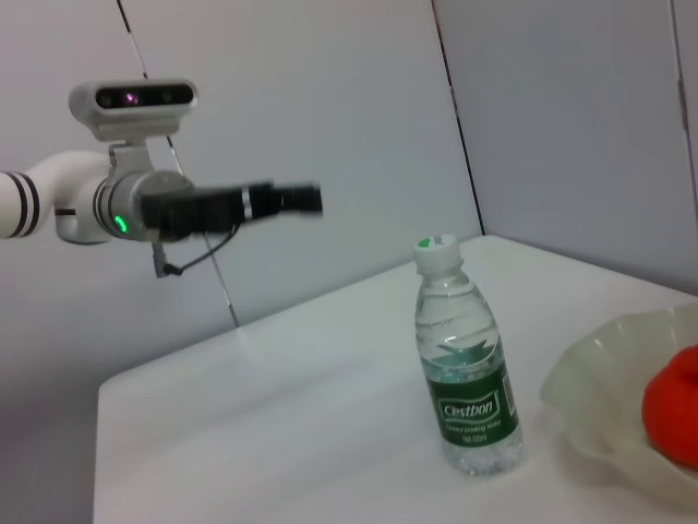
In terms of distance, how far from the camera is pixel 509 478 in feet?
1.568

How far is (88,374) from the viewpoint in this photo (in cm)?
87.4

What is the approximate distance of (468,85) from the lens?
35.99 inches

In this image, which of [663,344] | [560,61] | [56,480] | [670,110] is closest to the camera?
[663,344]

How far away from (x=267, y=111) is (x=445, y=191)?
29.1cm

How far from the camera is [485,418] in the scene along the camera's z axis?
0.464 meters

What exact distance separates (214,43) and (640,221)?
547mm

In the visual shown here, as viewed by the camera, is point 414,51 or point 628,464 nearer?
point 628,464

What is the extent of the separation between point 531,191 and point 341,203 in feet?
0.854

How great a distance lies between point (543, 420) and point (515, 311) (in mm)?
217

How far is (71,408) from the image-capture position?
876 millimetres

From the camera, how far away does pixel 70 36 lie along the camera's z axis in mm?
777

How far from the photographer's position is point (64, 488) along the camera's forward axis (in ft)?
2.948

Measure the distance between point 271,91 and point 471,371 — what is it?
547mm

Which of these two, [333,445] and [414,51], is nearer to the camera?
[333,445]

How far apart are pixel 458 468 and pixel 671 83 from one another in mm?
395

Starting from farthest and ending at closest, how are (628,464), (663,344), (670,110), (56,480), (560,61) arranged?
(56,480)
(560,61)
(670,110)
(663,344)
(628,464)

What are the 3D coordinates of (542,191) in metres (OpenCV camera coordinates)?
(0.238, -0.092, 0.849)

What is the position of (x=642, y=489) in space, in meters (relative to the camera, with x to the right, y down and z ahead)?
(0.183, 0.144, 0.426)

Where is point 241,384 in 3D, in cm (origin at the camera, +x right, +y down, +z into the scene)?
(-12.9, 13.6, 74.4)

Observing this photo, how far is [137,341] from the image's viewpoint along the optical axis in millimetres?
886

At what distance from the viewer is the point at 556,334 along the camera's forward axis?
0.661 m
